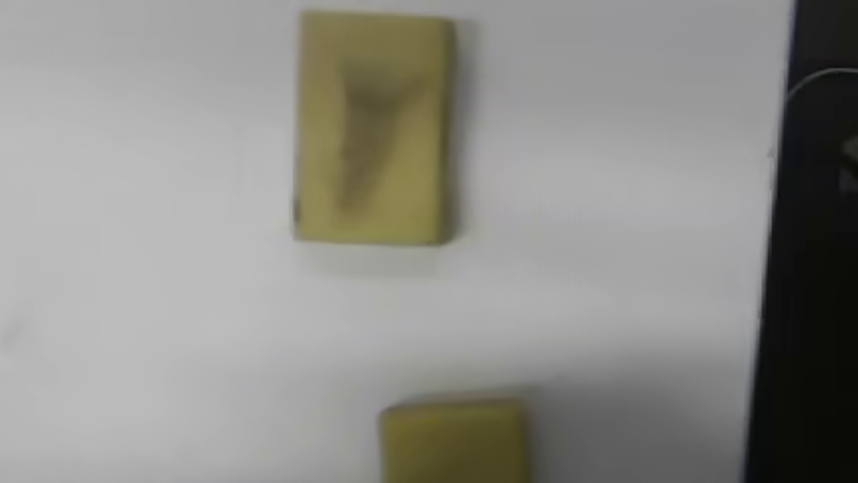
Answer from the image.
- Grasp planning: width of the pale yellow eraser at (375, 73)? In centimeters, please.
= 2.2
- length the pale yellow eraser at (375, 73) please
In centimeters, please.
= 3.2
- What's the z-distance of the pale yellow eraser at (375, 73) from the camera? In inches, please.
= 5.6
